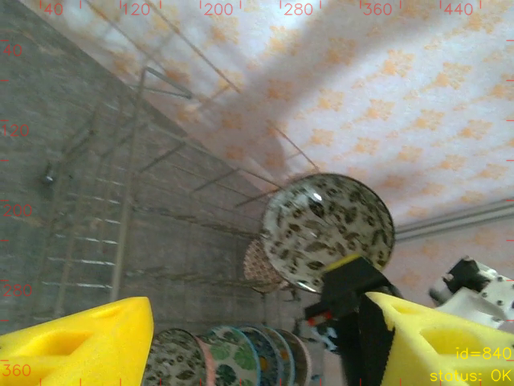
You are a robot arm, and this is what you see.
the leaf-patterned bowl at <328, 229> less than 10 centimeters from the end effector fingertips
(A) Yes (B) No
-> B
